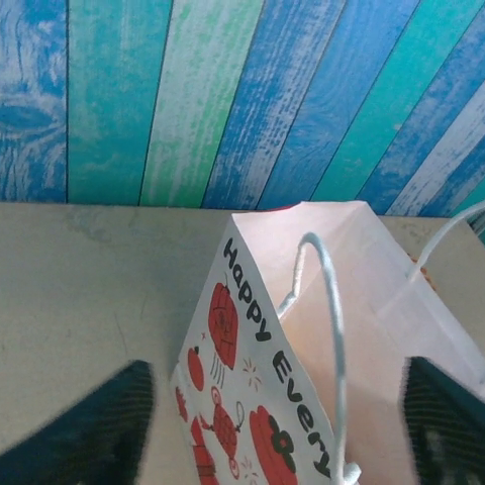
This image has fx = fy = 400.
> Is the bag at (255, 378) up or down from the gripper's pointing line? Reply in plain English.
It's down.
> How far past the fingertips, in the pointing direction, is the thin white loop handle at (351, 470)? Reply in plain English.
About 0.036 m.
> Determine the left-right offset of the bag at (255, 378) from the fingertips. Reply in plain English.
0.013 m left, approximately.
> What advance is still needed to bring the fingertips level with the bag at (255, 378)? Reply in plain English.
0.098 m ahead.
